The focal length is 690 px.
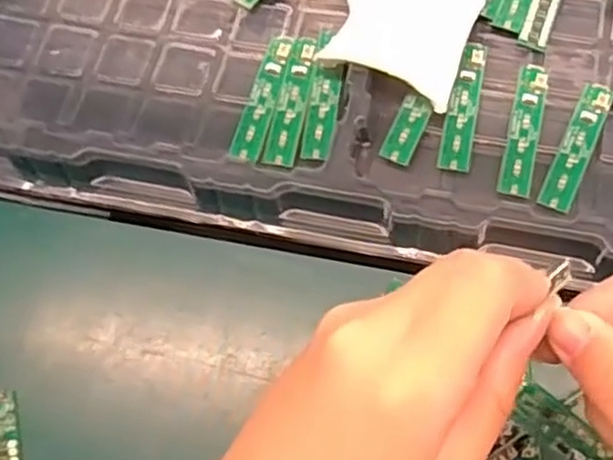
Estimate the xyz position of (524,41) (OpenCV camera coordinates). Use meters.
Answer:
(0.132, -0.114, 0.405)

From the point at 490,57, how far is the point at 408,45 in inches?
2.09

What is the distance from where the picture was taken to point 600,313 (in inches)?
7.78

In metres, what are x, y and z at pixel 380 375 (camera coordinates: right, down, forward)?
(0.019, 0.036, 0.173)

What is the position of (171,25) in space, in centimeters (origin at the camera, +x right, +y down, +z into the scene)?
(-8.2, -12.9, 45.2)

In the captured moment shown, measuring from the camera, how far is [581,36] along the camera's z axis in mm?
404

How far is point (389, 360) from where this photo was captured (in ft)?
0.57

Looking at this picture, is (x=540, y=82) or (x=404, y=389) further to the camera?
(x=540, y=82)

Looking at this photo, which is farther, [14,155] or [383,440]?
[14,155]

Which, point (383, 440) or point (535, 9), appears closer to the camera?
point (383, 440)

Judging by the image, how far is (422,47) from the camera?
15.51 inches

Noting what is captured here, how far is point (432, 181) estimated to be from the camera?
0.39 metres

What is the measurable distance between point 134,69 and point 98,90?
0.03m

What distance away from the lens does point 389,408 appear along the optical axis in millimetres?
169

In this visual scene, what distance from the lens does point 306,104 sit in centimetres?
40.9

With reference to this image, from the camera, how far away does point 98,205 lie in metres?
0.43

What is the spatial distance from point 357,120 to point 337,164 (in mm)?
27

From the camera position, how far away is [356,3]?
408 mm

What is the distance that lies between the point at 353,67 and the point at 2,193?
225 millimetres

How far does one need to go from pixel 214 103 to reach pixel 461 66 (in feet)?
0.49
